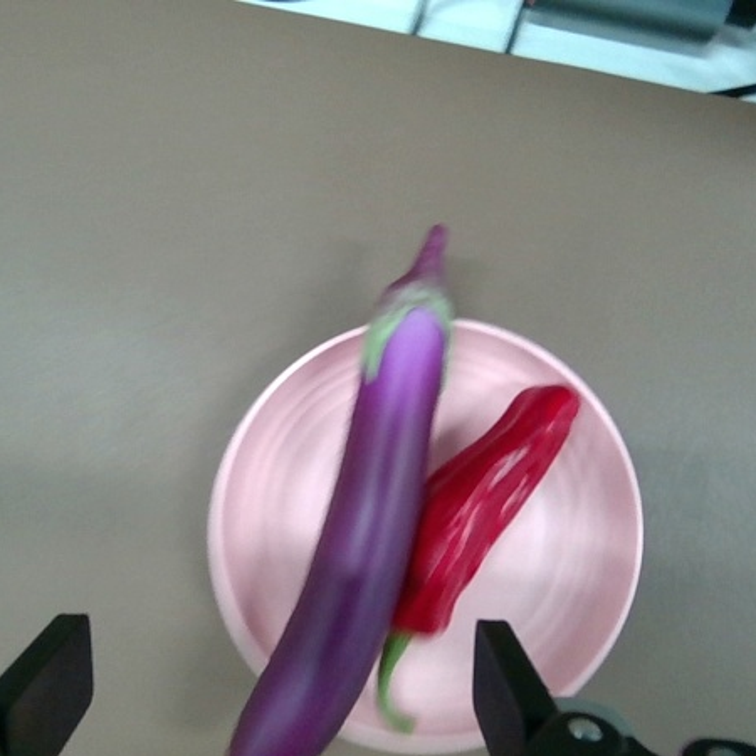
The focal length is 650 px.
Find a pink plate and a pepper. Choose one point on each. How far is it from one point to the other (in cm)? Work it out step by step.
Pink plate: at (560, 575), depth ≈ 31.4 cm
Pepper: at (477, 491), depth ≈ 28.7 cm
Gap across the image ≈ 6.4 cm
Depth gap = 31.4 − 28.7 = 2.7 cm
Total distance = √(gap across the image² + depth gap²) = √(6.4² + 2.7²) = 6.9 cm
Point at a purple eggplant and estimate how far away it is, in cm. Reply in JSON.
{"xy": [313, 679], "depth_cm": 26.4}
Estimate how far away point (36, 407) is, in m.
0.327
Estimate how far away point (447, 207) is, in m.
0.330
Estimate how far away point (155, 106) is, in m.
0.330
